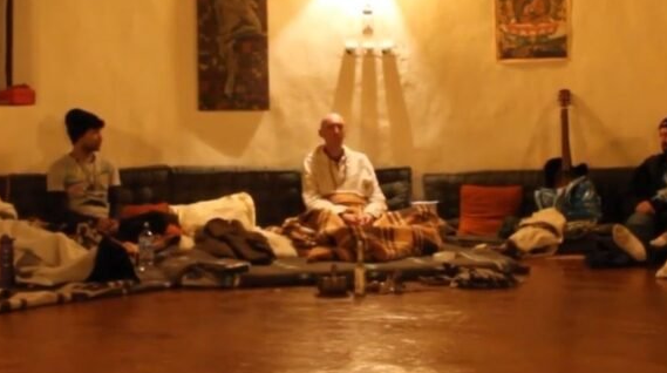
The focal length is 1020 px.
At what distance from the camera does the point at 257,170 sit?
708cm

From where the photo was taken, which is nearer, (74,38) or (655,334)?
(655,334)

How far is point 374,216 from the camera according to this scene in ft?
20.4

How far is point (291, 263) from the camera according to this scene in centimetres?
574

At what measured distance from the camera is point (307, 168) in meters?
6.71

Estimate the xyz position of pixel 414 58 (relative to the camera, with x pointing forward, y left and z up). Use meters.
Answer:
(7.71, -0.61, 0.97)

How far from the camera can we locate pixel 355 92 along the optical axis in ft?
25.1

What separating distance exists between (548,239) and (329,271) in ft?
5.95

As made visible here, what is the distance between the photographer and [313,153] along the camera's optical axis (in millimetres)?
6730

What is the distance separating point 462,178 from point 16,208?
313 centimetres

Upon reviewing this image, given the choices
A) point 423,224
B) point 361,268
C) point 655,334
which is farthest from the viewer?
point 423,224

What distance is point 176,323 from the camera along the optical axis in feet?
14.0

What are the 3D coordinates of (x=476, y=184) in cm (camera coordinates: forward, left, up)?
(738, -103, 1)

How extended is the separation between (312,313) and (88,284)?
1.29 meters

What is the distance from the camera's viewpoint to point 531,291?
505cm

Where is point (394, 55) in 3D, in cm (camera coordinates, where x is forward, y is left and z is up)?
(771, -46, 99)

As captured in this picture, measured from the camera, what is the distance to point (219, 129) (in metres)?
7.29

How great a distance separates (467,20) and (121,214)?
3072mm

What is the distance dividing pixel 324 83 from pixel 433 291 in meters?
2.88

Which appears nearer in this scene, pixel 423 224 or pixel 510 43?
pixel 423 224

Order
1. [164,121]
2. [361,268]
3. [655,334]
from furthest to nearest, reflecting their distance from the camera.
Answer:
1. [164,121]
2. [361,268]
3. [655,334]

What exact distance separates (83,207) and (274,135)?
5.88 ft
